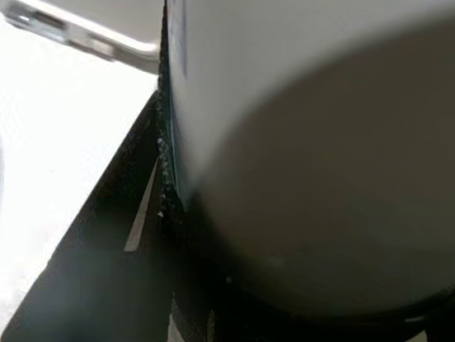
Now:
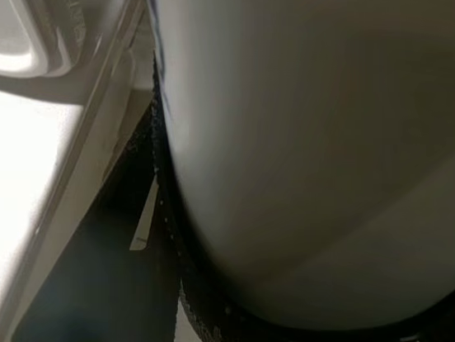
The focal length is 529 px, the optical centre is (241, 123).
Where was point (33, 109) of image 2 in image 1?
[136, 70]
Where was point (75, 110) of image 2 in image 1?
[158, 74]
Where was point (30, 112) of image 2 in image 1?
[134, 71]
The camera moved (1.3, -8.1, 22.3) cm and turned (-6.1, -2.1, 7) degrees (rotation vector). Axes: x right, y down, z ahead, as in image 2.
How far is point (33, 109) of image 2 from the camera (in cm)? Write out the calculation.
In image 1: (136, 70)
Lens distortion: small
With the camera's turn undone = (136, 70) rotated by (6.1, 2.1, -7) degrees = (145, 25)
Shift in x = 145 - 33 = 112 px
Pixels from centre = 145 - 241 = -96 px
Depth = (focal length * move right - pixels from centre * move ahead) / shift = (529 * 1.3 - (-96) * 22.3) / 112 = (687.7 - (-2140.8)) / 112 = 2828.5 / 112 = 25.3 cm
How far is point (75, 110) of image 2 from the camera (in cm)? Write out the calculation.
In image 1: (158, 74)
Lens distortion: small
With the camera's turn undone = (158, 74) rotated by (6.1, 2.1, -7) degrees = (168, 26)
Shift in x = 168 - 75 = 93 px
Pixels from centre = 168 - 241 = -73 px
Depth = (focal length * move right - pixels from centre * move ahead) / shift = (529 * 1.3 - (-73) * 22.3) / 93 = (687.7 - (-1627.9)) / 93 = 2315.6 / 93 = 24.9 cm
